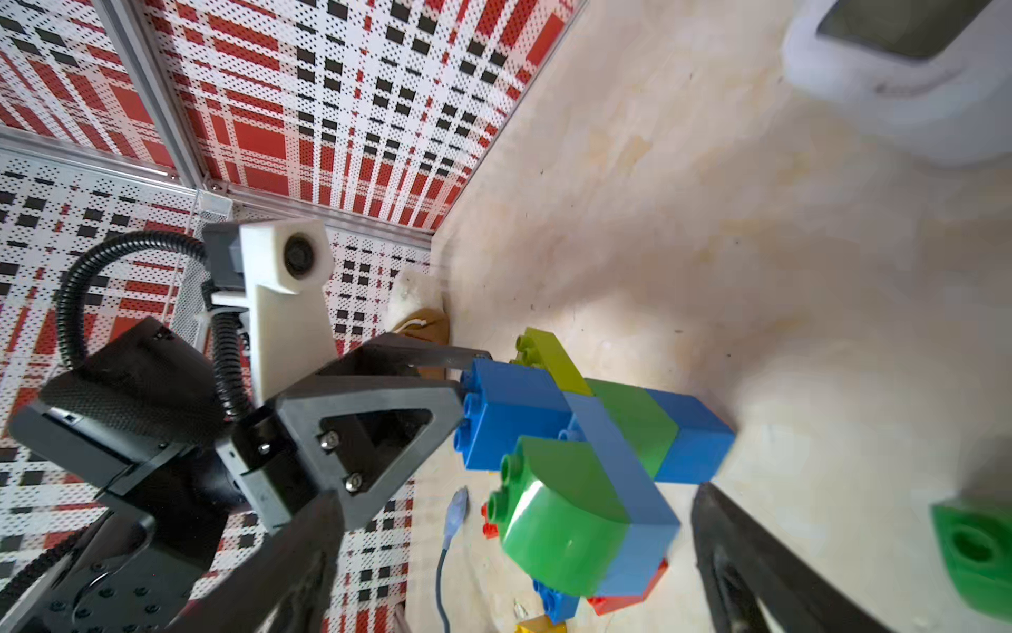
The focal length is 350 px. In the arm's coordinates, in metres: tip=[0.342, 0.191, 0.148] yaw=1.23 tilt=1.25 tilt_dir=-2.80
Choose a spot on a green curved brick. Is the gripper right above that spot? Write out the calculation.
Green curved brick: at (556, 512)
Going straight down, the gripper lands at: (612, 506)
Error right in the picture ≈ -0.009 m
Error up in the picture ≈ -0.002 m
Picture right, in the arm's axes = (cos(yaw), sin(yaw)) = (cos(1.23), sin(1.23)) = (0.334, 0.942)
Picture up, in the arm's axes = (-sin(yaw), cos(yaw)) = (-0.942, 0.334)
Move = error right · picture right + error up · picture up = -0.009 · (0.334, 0.942) + (-0.002) · (-0.942, 0.334) = (-0.001, -0.009) m
Goal = tip + move = (0.342, 0.191) + (-0.001, -0.009) = (0.341, 0.182) m
Length of the move = √((-0.001)² + (-0.009)²) = 0.009 m
Lined up (within 0.02 m)? 0.009 < 0.02, so yes
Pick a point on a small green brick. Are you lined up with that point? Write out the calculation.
Small green brick: at (648, 429)
Going straight down, the gripper lands at: (612, 506)
Error right in the picture ≈ -0.029 m (measured parallel to the ground, though from here the point appears right of the landing spot)
Error up in the picture ≈ 0.025 m
Picture right, in the arm's axes = (cos(yaw), sin(yaw)) = (cos(1.23), sin(1.23)) = (0.334, 0.942)
Picture up, in the arm's axes = (-sin(yaw), cos(yaw)) = (-0.942, 0.334)
Move = error right · picture right + error up · picture up = -0.029 · (0.334, 0.942) + 0.025 · (-0.942, 0.334) = (-0.033, -0.019) m
Goal = tip + move = (0.342, 0.191) + (-0.033, -0.019) = (0.309, 0.172) m
Length of the move = √((-0.033)² + (-0.019)²) = 0.038 m
Lined up (within 0.02 m)? 0.038 ≥ 0.02, so no
